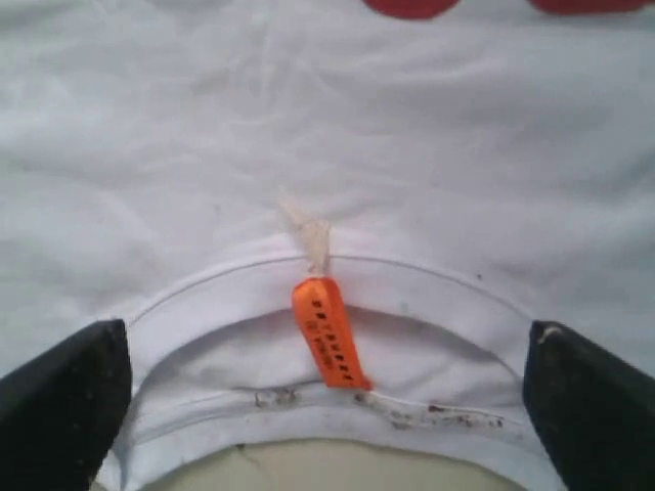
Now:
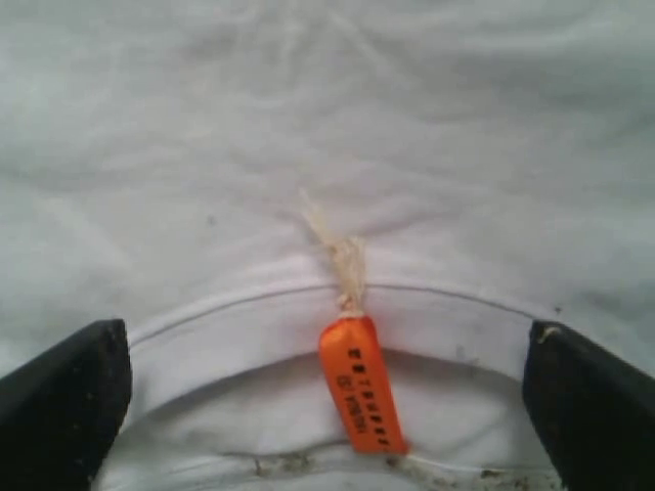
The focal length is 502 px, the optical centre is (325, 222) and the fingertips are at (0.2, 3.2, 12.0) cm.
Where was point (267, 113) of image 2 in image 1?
[254, 129]
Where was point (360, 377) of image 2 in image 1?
[323, 323]
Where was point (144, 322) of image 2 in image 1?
[170, 283]
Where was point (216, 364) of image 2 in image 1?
[221, 314]
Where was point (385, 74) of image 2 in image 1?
[337, 101]
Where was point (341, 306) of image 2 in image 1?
[309, 271]
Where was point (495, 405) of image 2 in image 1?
[437, 353]
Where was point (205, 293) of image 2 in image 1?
[213, 261]
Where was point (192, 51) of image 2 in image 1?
[198, 86]
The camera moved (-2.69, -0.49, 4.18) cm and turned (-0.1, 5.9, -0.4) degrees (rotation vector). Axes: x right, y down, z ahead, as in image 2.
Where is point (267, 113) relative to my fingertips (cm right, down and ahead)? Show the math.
In image 1: (254, 129)
Lens distortion: small
With the camera's turn undone = (254, 129) rotated by (0.1, -5.9, 0.4) degrees = (201, 126)
Disparity in x = 201 - 267 = -66 px
Pixels from centre = 201 - 325 = -124 px
Depth = (focal length * move right - pixels from centre * move ahead) / disparity = (502 * (-2.69) - (-124) * 4.18) / (-66) = (-1350.38 - (-518.32)) / (-66) = -832.06 / (-66) = 12.6 cm
Right of the camera = (x - centre x) * depth / focal length = (267 - 325) * 12.6 / 502 = -1.5 cm
Down from the camera = (y - centre y) * depth / focal length = (113 - 222) * 12.6 / 502 = -2.7 cm
From the fingertips = (right, down, depth) - fingertips = (-1.5, -2.7, 12.6) - (0.2, 3.2, 12.0) = (-1.7, -5.9, 0.6) cm
Is that point where the fingertips would close? no
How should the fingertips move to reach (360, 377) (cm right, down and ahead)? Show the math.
In image 1: (323, 323)
Lens distortion: small
With the camera's turn undone = (323, 323) rotated by (0.1, -5.9, 0.4) degrees = (270, 322)
Disparity in x = 270 - 360 = -90 px
Pixels from centre = 270 - 325 = -55 px
Depth = (focal length * move right - pixels from centre * move ahead) / disparity = (502 * (-2.69) - (-55) * 4.18) / (-90) = (-1350.38 - (-229.9)) / (-90) = -1120.48 / (-90) = 12.4 cm
Right of the camera = (x - centre x) * depth / focal length = (360 - 325) * 12.4 / 502 = 0.9 cm
Down from the camera = (y - centre y) * depth / focal length = (377 - 222) * 12.4 / 502 = 3.8 cm
From the fingertips = (right, down, depth) - fingertips = (0.9, 3.8, 12.4) - (0.2, 3.2, 12.0) = (0.7, 0.6, 0.4) cm
Is that point where the fingertips would close? yes
